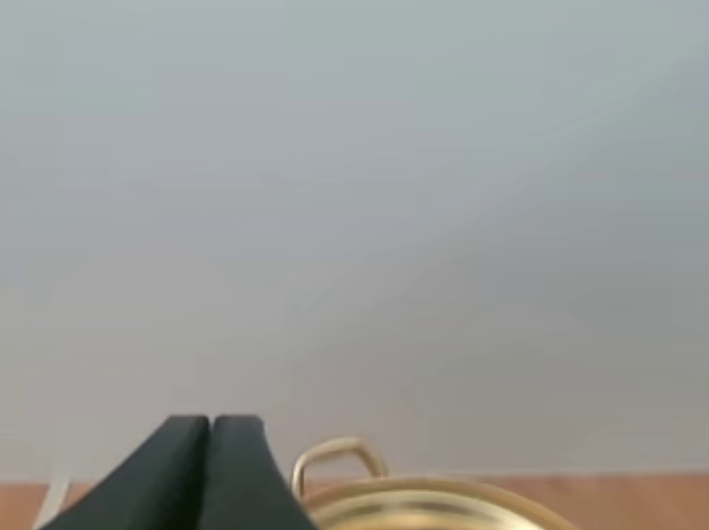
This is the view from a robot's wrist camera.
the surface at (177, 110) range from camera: 45.1 cm
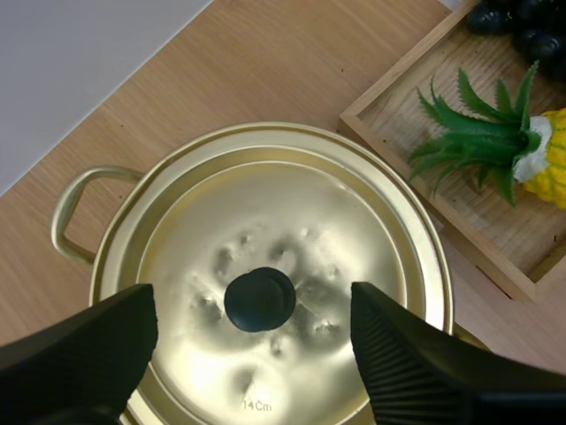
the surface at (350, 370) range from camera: 15.4 cm
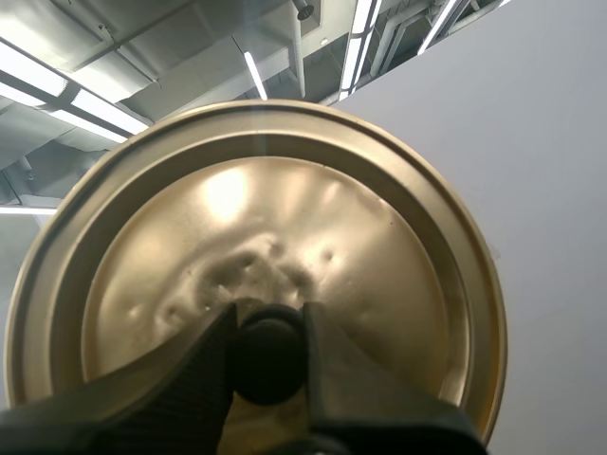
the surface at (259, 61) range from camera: 283.9 cm
